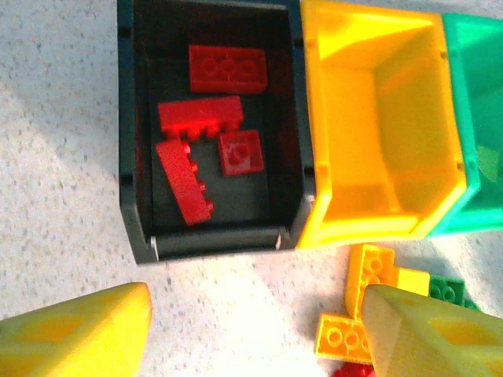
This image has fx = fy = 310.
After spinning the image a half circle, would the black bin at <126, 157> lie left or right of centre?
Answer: right
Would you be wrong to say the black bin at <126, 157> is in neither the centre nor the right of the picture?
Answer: no
